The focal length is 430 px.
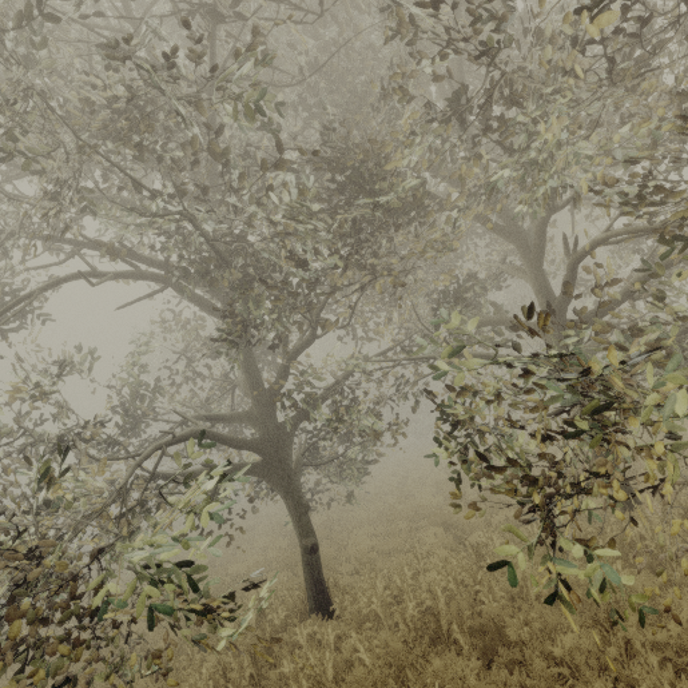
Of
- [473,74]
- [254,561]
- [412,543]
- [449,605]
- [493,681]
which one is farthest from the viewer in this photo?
[254,561]

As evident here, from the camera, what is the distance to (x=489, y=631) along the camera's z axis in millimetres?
5560

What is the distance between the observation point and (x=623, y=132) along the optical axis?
15.5ft

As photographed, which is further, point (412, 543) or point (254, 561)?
point (254, 561)

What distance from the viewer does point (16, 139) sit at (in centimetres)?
473

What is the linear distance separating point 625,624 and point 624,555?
7.79ft

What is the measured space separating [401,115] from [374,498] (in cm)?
1395

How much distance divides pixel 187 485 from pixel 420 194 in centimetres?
491

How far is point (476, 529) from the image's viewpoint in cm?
996

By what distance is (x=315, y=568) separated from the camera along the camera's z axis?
25.3 feet

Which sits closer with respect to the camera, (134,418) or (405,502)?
(134,418)

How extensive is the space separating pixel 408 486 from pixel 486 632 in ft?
37.4

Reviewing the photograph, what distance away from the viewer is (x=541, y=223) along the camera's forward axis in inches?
289

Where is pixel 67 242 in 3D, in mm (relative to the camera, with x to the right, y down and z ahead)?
(-5063, -1849, 7614)

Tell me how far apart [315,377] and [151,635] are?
6.84 m

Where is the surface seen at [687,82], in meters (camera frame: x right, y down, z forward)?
(2.80, -2.14, 3.65)

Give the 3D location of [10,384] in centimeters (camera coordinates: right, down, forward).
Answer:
(-447, 54, 551)

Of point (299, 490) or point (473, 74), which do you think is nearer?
point (299, 490)

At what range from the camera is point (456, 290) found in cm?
940

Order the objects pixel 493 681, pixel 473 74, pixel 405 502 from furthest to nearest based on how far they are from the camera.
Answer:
1. pixel 405 502
2. pixel 473 74
3. pixel 493 681

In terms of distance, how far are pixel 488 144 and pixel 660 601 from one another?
8.61m

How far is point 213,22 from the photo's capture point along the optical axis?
592 centimetres

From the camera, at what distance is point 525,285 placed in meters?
21.4
